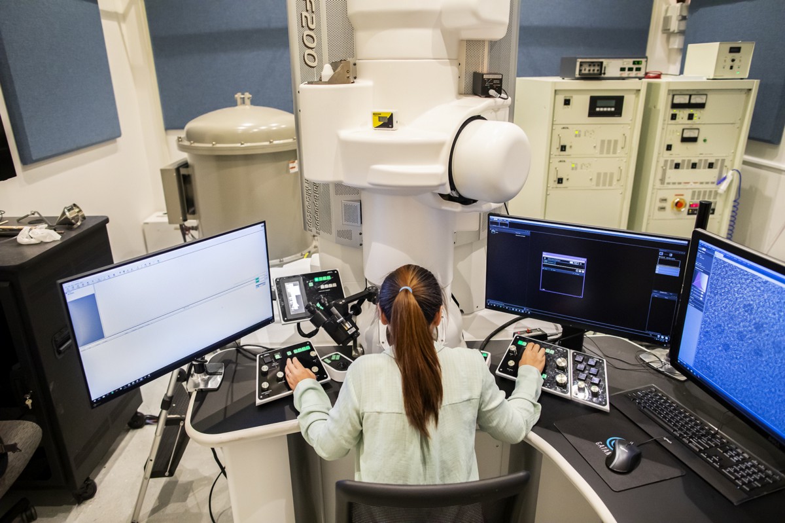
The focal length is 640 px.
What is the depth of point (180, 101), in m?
4.75
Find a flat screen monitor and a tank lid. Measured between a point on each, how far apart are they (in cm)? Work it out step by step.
Flat screen monitor: pixel (166, 309), depth ≈ 199.6 cm
Tank lid: pixel (240, 130), depth ≈ 327.2 cm
Difference across the image ≈ 82.1 cm
Depth difference = 327.2 − 199.6 = 127.6 cm
Total distance = √(difference across the image² + depth difference²) = √(82.1² + 127.6²) = 151.7 cm
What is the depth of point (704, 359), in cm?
188.7
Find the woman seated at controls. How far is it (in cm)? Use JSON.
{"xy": [415, 397], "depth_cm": 167.7}
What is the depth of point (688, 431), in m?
1.89
